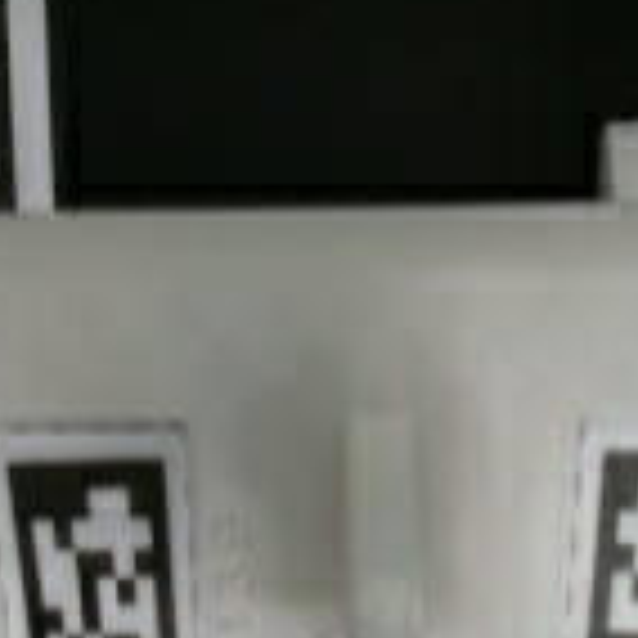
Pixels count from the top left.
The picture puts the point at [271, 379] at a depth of 110 millimeters.
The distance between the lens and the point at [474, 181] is 164 millimeters.
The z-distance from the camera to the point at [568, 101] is 158 millimeters.
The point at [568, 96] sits 158 millimeters from the camera.
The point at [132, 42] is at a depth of 182 millimeters.
